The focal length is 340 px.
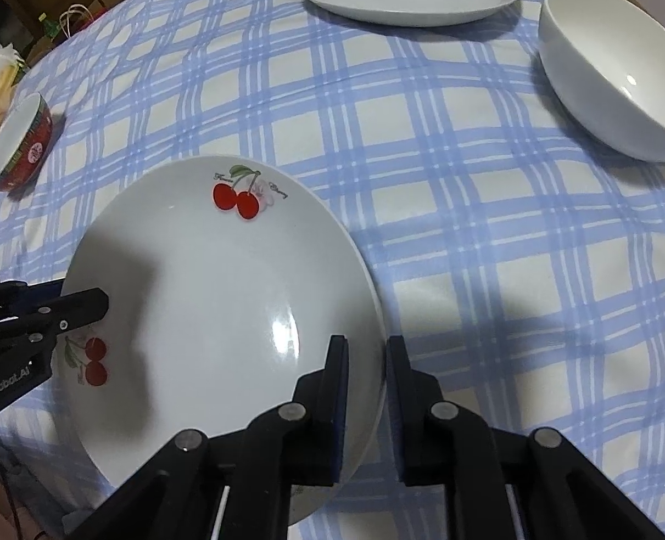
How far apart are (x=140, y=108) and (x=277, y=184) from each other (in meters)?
0.167

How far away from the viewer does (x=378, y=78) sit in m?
0.177

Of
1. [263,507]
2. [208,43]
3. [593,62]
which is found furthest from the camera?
[208,43]

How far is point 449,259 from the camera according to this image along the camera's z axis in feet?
0.496

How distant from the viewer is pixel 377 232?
0.161 metres

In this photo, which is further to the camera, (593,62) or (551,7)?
(593,62)

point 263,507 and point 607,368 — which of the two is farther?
point 607,368

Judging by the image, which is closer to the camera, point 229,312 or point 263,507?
point 263,507

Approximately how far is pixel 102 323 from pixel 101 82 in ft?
0.836

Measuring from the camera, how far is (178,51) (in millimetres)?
222

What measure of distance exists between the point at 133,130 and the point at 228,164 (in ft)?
0.429

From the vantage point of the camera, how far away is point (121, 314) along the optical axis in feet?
0.566

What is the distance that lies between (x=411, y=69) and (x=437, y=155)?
6.2 cm

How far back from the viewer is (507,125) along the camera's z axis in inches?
6.32

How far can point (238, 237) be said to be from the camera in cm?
16.8

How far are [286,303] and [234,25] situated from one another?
9.52 inches

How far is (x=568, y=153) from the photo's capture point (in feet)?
0.491

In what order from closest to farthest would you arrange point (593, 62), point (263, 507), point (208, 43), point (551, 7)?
point (263, 507)
point (551, 7)
point (593, 62)
point (208, 43)

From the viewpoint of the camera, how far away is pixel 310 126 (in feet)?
0.593

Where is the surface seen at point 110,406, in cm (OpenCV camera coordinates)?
(-13.0, 7.9, 15.4)

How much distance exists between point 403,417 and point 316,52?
0.213m

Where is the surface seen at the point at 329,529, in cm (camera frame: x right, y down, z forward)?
(-0.5, 13.5, 13.8)

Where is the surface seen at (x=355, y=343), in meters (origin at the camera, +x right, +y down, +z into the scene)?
(0.008, 0.028, 0.129)
